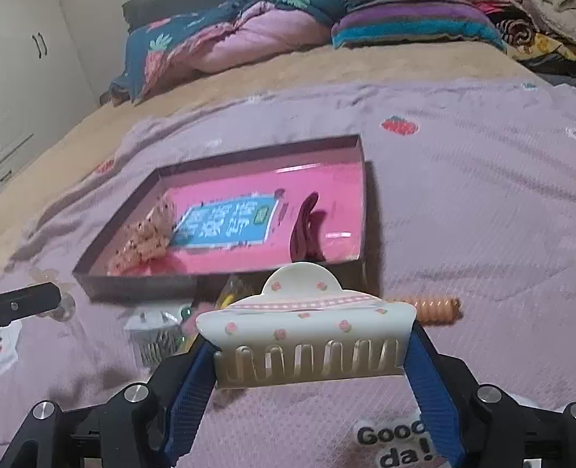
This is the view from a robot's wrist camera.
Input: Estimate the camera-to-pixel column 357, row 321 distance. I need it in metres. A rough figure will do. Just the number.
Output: 0.11
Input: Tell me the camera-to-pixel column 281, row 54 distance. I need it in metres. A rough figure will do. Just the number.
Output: 1.25
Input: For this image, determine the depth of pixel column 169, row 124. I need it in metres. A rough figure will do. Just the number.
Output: 0.70
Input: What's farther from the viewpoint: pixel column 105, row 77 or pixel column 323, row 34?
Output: pixel column 105, row 77
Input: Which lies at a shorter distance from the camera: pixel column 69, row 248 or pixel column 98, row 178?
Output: pixel column 69, row 248
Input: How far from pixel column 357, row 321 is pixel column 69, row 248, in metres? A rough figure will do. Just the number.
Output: 0.49
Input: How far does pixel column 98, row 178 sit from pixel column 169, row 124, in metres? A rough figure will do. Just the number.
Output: 0.21
